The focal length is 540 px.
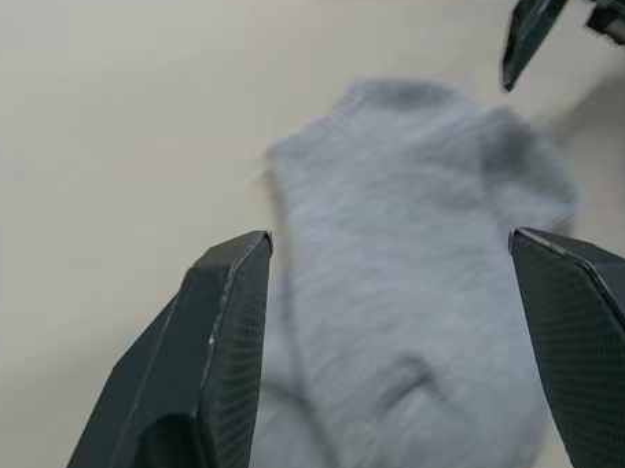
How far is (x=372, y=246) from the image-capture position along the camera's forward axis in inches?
7.92

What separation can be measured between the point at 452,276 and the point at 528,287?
95 millimetres

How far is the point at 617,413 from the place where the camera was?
0.065m

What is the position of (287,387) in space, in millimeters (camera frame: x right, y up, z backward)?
(-7, -45, -163)

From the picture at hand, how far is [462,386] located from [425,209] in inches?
3.03

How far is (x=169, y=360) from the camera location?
0.064 meters

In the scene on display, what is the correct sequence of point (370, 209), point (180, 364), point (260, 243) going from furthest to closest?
point (370, 209) → point (260, 243) → point (180, 364)

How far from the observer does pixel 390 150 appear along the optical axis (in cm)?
23.7

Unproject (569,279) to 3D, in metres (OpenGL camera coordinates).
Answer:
(0.037, -0.007, -0.077)

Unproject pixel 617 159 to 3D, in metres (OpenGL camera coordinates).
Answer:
(0.135, 0.033, -0.231)

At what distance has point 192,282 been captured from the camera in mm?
73

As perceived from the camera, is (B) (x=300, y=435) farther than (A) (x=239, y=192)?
No

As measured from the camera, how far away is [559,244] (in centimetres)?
8.3

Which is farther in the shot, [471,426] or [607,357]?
[471,426]

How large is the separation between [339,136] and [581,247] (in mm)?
173

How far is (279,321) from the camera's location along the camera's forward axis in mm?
179

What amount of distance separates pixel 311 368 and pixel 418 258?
0.058m

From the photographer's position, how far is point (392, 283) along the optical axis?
188 mm

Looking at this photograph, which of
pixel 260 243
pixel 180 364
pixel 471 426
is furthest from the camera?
pixel 471 426

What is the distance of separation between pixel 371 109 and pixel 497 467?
167mm

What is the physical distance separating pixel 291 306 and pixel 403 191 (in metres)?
0.071

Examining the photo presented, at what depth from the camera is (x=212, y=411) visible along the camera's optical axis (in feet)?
0.203

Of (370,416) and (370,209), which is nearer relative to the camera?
(370,416)
